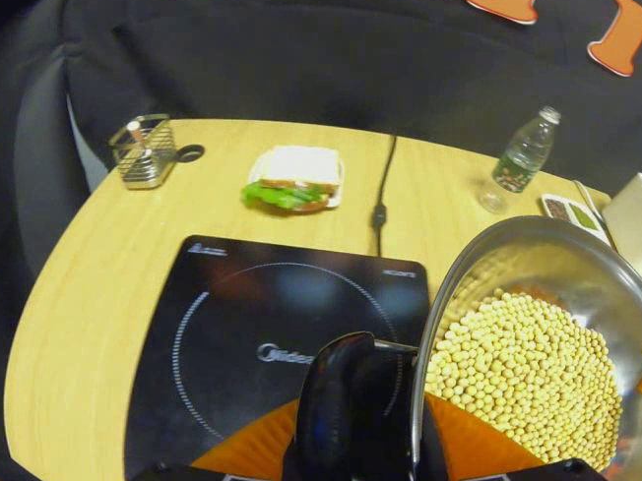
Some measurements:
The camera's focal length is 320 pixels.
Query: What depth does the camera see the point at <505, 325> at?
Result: 7.5 inches.
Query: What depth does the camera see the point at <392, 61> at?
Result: 19.5 inches.
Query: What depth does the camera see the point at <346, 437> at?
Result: 3.5 inches.
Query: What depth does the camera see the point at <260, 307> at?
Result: 11.3 inches.
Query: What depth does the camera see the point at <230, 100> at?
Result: 24.6 inches.
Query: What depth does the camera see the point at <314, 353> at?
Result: 10.1 inches.
